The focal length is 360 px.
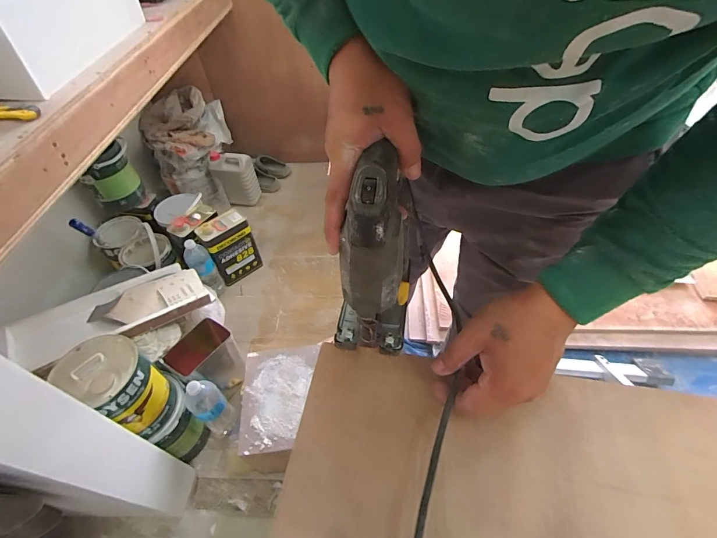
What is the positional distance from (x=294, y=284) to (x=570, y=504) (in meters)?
1.159

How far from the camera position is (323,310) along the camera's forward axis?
1.256m

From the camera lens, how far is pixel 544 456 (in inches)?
12.60

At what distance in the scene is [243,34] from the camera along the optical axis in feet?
5.082

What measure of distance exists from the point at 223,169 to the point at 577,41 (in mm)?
1596

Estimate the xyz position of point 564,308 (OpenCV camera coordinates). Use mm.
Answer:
(172, 33, 298)

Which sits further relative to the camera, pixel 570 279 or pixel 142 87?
pixel 142 87

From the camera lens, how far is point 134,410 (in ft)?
2.392

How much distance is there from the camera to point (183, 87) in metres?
1.639

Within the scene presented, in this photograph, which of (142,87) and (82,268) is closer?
(142,87)

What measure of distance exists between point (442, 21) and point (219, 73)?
1.755 m

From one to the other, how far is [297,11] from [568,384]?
1.428 feet

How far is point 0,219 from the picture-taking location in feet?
1.711

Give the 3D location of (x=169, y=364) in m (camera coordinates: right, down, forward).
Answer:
(-0.490, 0.249, 0.926)

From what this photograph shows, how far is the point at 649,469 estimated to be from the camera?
0.311 metres

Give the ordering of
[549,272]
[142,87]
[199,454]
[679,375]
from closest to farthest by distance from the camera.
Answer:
1. [549,272]
2. [142,87]
3. [199,454]
4. [679,375]

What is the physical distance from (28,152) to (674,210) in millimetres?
822

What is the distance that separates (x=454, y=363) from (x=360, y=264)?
0.439 feet

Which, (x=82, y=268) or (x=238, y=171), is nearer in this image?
(x=82, y=268)

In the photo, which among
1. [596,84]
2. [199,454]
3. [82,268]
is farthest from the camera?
[82,268]

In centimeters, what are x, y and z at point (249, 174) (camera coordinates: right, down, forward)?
(-49.8, -43.1, 162.8)

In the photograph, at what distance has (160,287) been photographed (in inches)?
41.11

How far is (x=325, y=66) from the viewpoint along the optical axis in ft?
1.027
